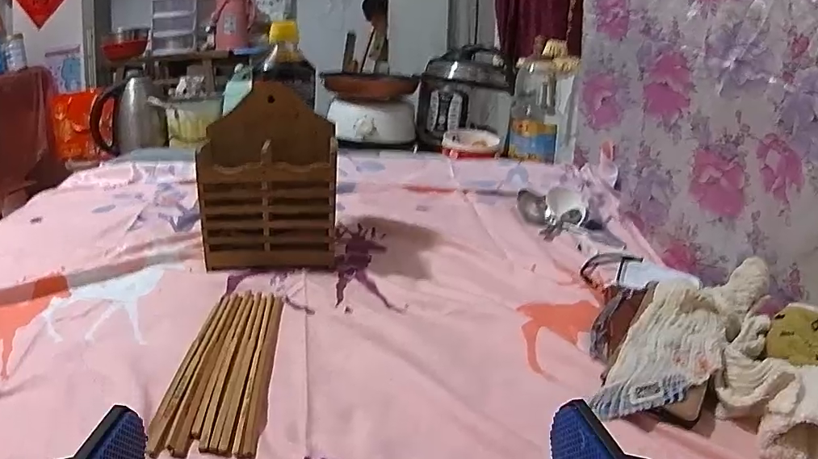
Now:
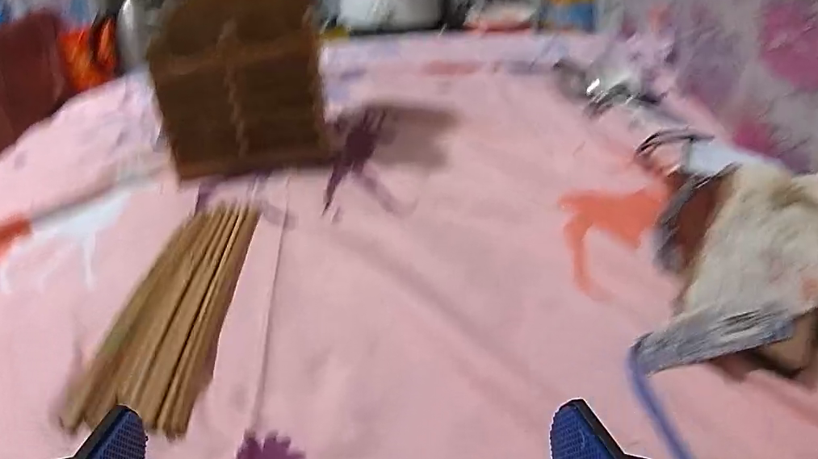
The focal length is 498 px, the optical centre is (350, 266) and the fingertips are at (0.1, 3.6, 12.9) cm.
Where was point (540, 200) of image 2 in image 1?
[503, 307]
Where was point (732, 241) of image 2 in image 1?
[647, 336]
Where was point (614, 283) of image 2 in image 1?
[557, 368]
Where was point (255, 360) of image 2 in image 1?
[300, 411]
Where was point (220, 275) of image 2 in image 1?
[261, 347]
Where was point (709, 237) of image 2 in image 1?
[629, 334]
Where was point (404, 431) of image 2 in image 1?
[416, 458]
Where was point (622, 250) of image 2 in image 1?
[565, 344]
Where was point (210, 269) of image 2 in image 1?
[252, 342]
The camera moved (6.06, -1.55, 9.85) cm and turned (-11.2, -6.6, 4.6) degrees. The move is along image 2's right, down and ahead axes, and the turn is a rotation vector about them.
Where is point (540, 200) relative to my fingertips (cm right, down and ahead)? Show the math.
In image 1: (503, 307)
Lens distortion: too large to triangulate
Depth by eye ≈ 34.3 cm
Right of the camera ≈ 13.9 cm
Down from the camera ≈ -4.8 cm
From the fingertips = (right, down, depth) − fingertips = (13.9, -4.8, 34.3) − (0.1, 3.6, 12.9) = (13.8, -8.4, 21.4) cm
Between the fingers? no
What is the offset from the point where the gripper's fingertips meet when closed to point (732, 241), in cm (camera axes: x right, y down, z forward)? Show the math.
In image 1: (647, 336)
Lens distortion: too large to triangulate
Depth by eye ≈ 21.3 cm
Right of the camera ≈ 20.9 cm
Down from the camera ≈ -1.4 cm
From the fingertips = (right, down, depth) − fingertips = (20.9, -1.4, 21.3) − (0.1, 3.6, 12.9) = (20.8, -5.0, 8.4) cm
Between the fingers? no
